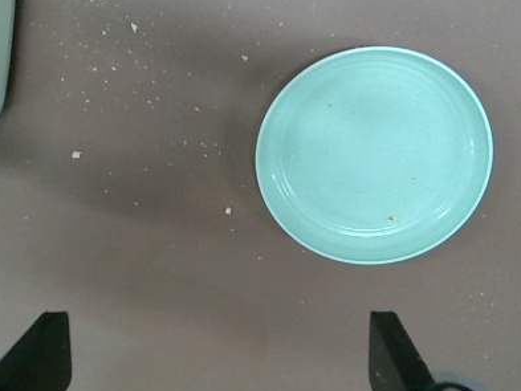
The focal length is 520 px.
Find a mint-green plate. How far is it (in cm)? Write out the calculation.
Pixel: (374, 153)
Edges: (256, 155), (492, 155)
Span in pixels = 492 - 256 = 236 px
Actual span ≈ 20.0 cm
Distance = focal length × actual span / span in pixels = 520 × 20.0 / 236 = 44.1 cm
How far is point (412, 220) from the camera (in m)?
0.47
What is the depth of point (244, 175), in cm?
47.8
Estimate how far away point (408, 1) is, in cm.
41.9
